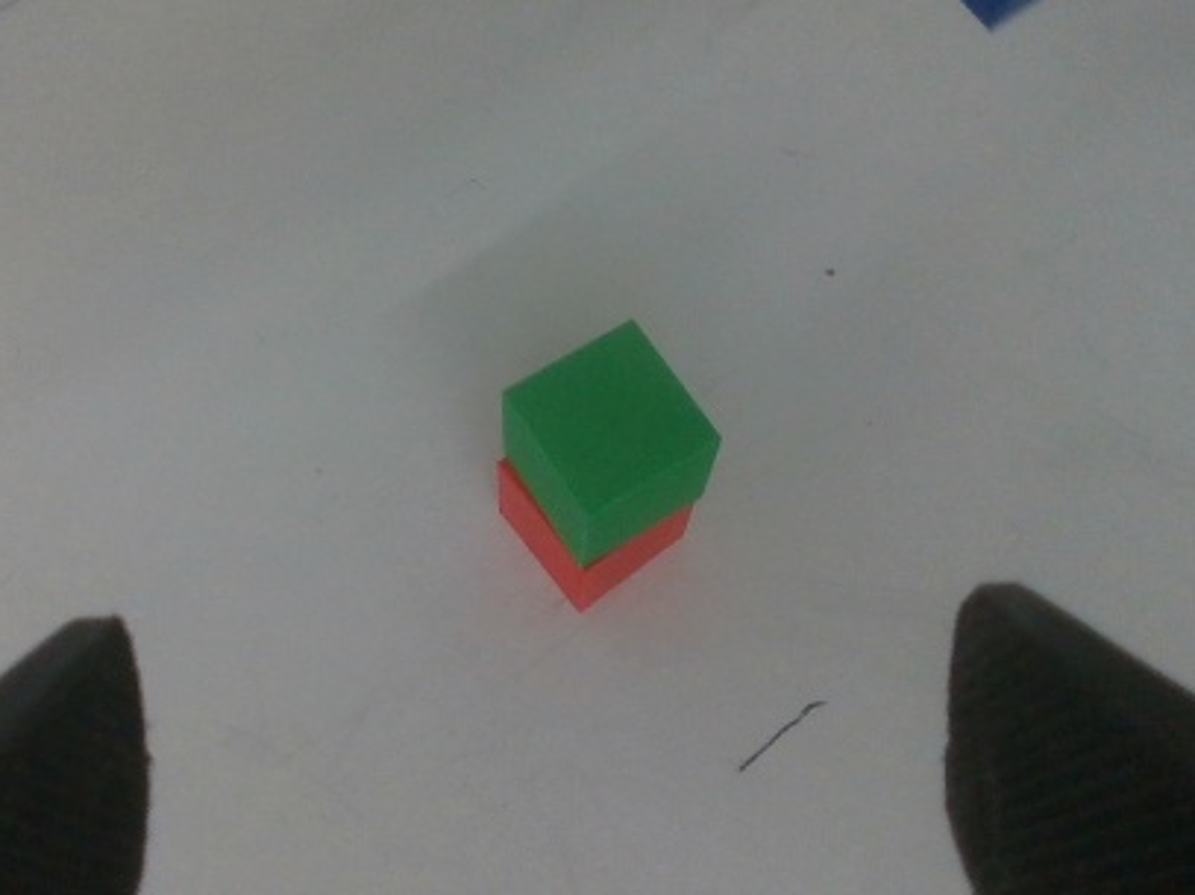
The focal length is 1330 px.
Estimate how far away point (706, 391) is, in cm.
52.8
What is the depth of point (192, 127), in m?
0.61
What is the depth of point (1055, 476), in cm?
50.3
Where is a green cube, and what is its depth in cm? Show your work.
Pixel: (609, 435)
Endpoints: (529, 487), (686, 394)
Apparent span = √((686 − 529)² + (487 − 394)²) = 182 px
Real span ≈ 5.8 cm
Distance = focal length × real span ÷ apparent span = 1330 × 5.8 ÷ 182 = 42.4 cm
